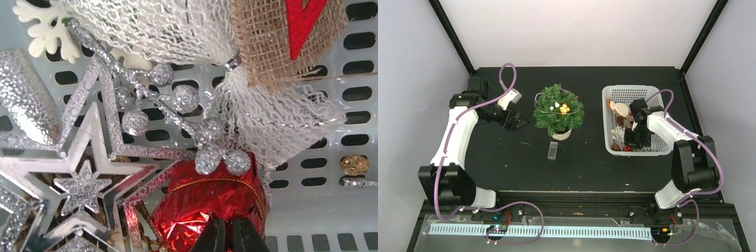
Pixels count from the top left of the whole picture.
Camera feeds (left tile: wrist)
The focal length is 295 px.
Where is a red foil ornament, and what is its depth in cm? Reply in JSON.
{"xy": [201, 202], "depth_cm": 9.9}
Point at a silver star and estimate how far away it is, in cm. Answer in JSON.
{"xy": [81, 176], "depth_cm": 10.4}
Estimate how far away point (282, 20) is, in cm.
8.5
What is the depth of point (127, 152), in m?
0.111
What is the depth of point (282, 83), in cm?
10.0
